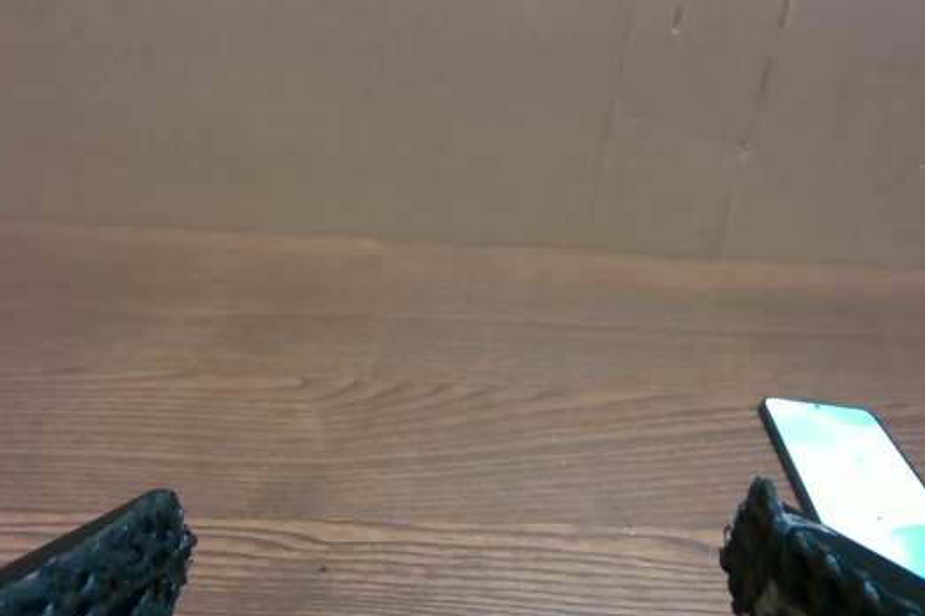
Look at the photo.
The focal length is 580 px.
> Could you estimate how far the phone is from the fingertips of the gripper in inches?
13.1
